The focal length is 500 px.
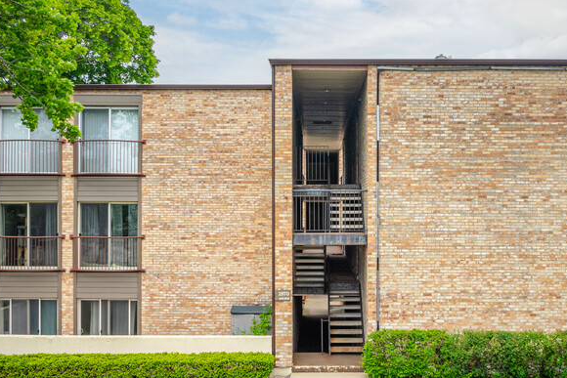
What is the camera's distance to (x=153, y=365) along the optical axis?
11046 millimetres

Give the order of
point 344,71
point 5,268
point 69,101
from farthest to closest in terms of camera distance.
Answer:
1. point 5,268
2. point 344,71
3. point 69,101

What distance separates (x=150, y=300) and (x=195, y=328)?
4.95 feet

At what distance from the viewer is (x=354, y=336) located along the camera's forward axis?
1329cm

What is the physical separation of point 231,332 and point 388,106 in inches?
291

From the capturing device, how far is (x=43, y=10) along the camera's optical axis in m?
9.90

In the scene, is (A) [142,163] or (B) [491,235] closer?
(B) [491,235]

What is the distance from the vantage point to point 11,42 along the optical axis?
10.1 m

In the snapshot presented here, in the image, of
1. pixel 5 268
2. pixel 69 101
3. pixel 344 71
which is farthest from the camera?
pixel 5 268

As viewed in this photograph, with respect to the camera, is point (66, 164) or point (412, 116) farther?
point (66, 164)

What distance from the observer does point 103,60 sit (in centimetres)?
2233

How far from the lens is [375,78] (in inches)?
473

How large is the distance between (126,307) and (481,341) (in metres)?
9.85

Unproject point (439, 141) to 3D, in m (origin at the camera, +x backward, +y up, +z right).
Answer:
(-11.67, 1.14, 3.75)

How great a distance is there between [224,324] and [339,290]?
3.61m

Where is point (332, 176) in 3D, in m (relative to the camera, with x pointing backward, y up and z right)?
(-29.22, 0.72, 2.98)

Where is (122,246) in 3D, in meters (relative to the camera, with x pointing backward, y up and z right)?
(-14.85, -1.68, -4.52)

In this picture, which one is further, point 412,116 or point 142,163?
point 142,163

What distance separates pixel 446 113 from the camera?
38.4 ft

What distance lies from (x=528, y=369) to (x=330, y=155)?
20.1 metres

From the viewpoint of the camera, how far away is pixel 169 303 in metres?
14.3

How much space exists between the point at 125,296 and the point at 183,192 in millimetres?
3386

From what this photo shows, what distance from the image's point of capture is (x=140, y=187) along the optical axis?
14.8 metres
